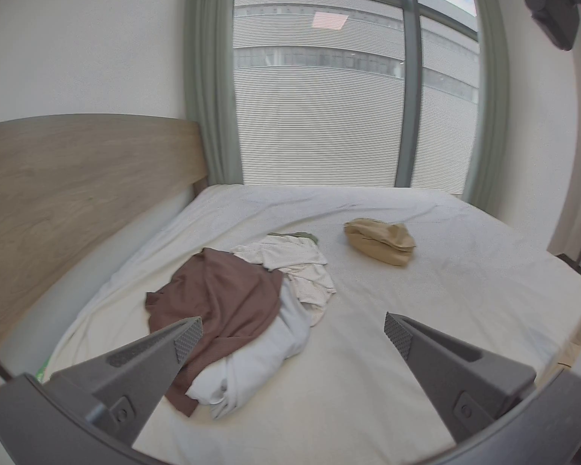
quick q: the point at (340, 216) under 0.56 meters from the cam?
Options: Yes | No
No
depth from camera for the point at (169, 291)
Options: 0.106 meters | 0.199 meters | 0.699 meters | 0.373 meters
0.373 meters
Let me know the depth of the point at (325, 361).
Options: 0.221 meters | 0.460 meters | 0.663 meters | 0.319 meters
0.319 meters
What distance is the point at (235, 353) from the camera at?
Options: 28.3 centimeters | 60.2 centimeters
28.3 centimeters
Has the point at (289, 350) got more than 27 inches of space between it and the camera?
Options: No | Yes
No
